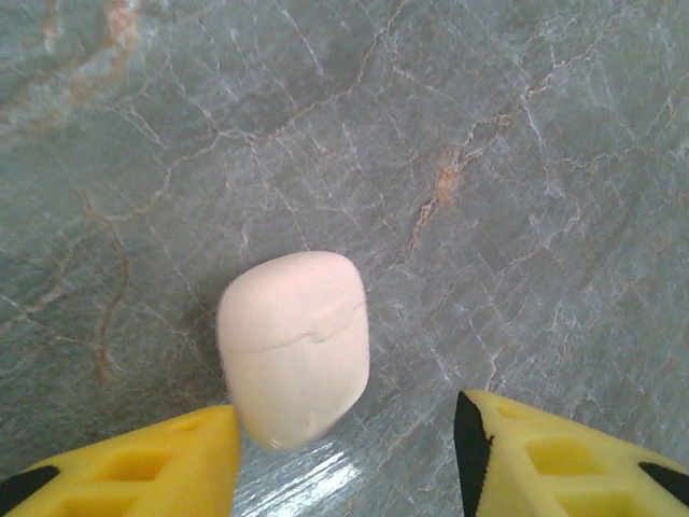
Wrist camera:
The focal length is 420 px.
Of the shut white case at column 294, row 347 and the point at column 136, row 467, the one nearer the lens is the point at column 136, row 467.
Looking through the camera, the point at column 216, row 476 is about 76 millimeters away.
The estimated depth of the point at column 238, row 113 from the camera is 120 millimeters.
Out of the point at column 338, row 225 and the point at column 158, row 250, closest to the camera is the point at column 158, row 250.
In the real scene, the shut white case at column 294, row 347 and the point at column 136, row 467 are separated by 37 millimeters, point to point.
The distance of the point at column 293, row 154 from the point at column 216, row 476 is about 88 millimeters.
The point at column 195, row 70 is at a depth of 114 millimeters.
